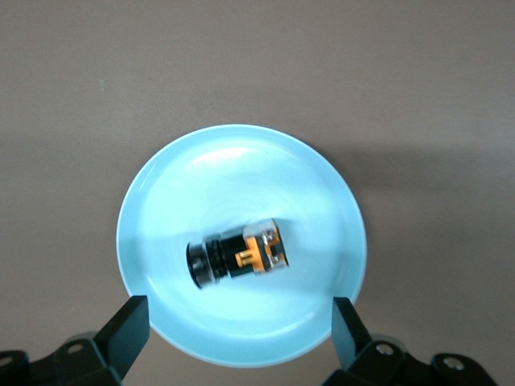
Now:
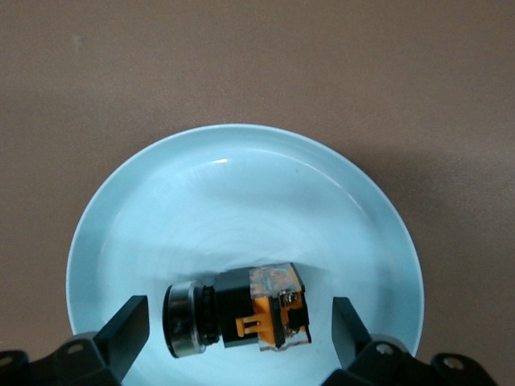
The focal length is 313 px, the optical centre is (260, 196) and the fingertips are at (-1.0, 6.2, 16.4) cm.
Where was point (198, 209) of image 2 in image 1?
[202, 189]
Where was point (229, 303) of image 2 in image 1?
[229, 246]
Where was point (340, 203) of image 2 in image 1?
[301, 172]
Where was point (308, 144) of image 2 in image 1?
[271, 133]
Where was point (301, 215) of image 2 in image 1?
[275, 184]
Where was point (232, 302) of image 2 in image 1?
[232, 245]
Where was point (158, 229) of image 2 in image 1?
[175, 207]
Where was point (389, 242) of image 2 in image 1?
[338, 195]
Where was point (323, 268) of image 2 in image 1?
[295, 220]
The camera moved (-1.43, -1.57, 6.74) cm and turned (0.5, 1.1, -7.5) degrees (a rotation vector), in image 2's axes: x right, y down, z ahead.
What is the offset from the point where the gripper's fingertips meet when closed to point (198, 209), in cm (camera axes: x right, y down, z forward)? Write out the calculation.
In image 1: (202, 189)
Lens distortion: small
Corrected for the turn = (202, 189) rotated by (-0.5, -1.1, 7.5) degrees = (197, 184)
Parallax in y = 184 - 209 = -25 px
Pixels from centre = 184 - 196 = -12 px
Depth = (focal length * move down - pixels from centre * move ahead) / parallax = (313 * (-1.57) - (-12) * 6.74) / (-25) = (-491.41 - (-80.88)) / (-25) = -410.53 / (-25) = 16.4 cm
Right of the camera = (x - centre x) * depth / focal length = (198 - 260) * 16.4 / 313 = -3.2 cm
Down from the camera = (y - centre y) * depth / focal length = (209 - 196) * 16.4 / 313 = 0.7 cm
From the fingertips = (right, down, depth) - fingertips = (-3.2, 0.7, 16.4) - (-1.0, 6.2, 16.4) = (-2.2, -5.5, 0.0) cm
Would the fingertips close on that exact spot? no
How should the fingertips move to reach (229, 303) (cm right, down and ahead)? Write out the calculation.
In image 1: (229, 246)
Lens distortion: small
Corrected for the turn = (229, 246) rotated by (-0.5, -1.1, 7.5) degrees = (216, 244)
Parallax in y = 244 - 303 = -59 px
Pixels from centre = 244 - 196 = 48 px
Depth = (focal length * move down - pixels from centre * move ahead) / parallax = (313 * (-1.57) - 48 * 6.74) / (-59) = (-491.41 - 323.52) / (-59) = -814.93 / (-59) = 13.8 cm
Right of the camera = (x - centre x) * depth / focal length = (229 - 260) * 13.8 / 313 = -1.4 cm
Down from the camera = (y - centre y) * depth / focal length = (303 - 196) * 13.8 / 313 = 4.7 cm
From the fingertips = (right, down, depth) - fingertips = (-1.4, 4.7, 13.8) - (-1.0, 6.2, 16.4) = (-0.4, -1.5, -2.6) cm
Would the fingertips close on that exact spot? maybe
